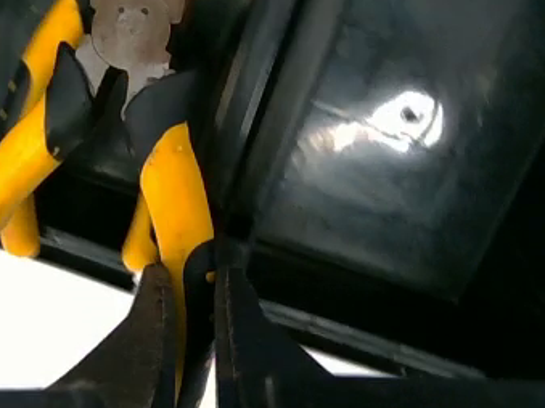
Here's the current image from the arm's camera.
1. So how far is the surface at (441, 293) from the surface at (2, 341), in mm? A rough figure will do. Write numbers in words.
one hundred eighty millimetres
2. Where along the depth axis is the surface at (69, 297), counting from the camera, in mm? A rough figure will do. Write numbers in words.
two hundred fifty-two millimetres
3. Give the depth of the surface at (415, 113) relative to the camera. Use mm. A rough figure will do. Write numbers in words.
two hundred thirty-eight millimetres
4. Could you estimate how far the surface at (2, 341) is from the camera, in mm? A rough figure will do. Write numbers in words.
two hundred fifty-five millimetres
5. How far into the scene is the surface at (180, 209), counting from the camera, in mm? A rough figure will do. Write numbers in words.
one hundred thirty-two millimetres
